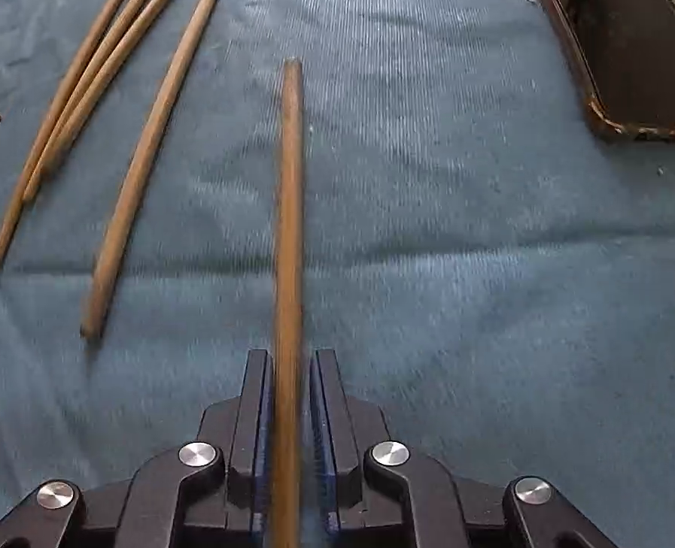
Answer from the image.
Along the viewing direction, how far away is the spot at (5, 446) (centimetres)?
About 13.1 cm

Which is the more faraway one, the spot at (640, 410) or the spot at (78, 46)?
The spot at (78, 46)

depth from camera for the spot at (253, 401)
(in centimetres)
About 9.5 cm

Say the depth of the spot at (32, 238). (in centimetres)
About 16.4 cm

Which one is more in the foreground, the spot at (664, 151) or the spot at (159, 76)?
The spot at (664, 151)

